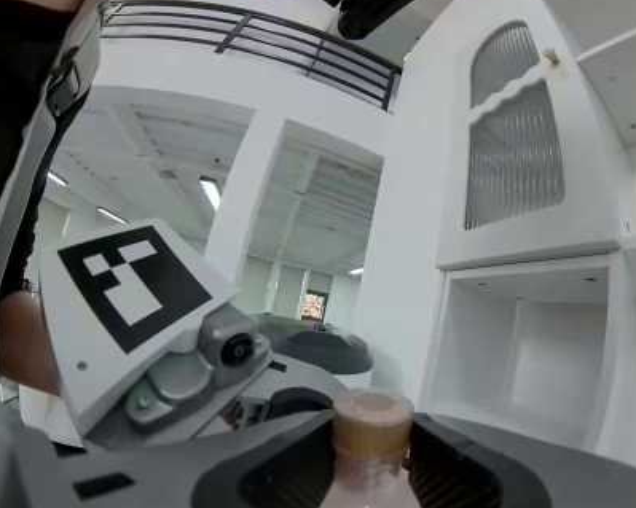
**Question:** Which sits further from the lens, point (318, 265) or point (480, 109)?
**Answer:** Point (318, 265)

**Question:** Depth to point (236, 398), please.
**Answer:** 10.5 cm

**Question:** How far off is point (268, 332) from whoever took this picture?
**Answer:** 74.4 cm

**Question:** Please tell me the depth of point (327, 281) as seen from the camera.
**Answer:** 470.0 cm

